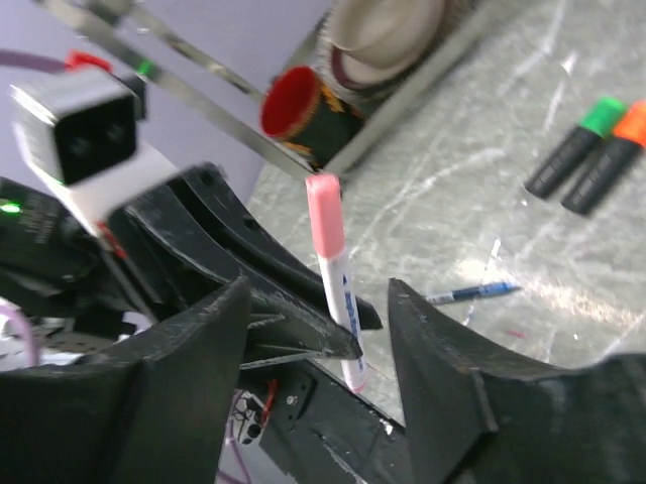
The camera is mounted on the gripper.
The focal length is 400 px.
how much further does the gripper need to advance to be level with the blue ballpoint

About 12.6 cm, forward only.

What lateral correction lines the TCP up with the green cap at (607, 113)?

25.3 cm to the right.

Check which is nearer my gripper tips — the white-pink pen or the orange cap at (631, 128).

That's the white-pink pen.

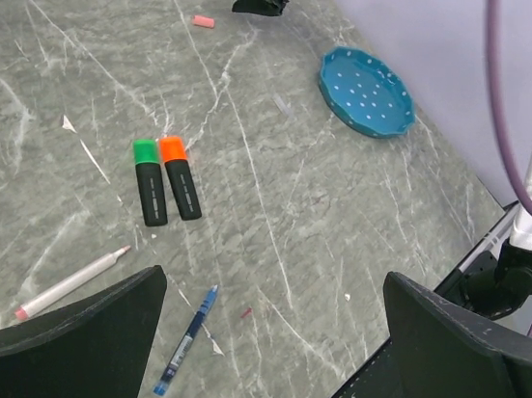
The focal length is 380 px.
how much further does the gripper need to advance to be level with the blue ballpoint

About 6.5 cm, forward only.

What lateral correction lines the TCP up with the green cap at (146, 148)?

16.1 cm to the left.

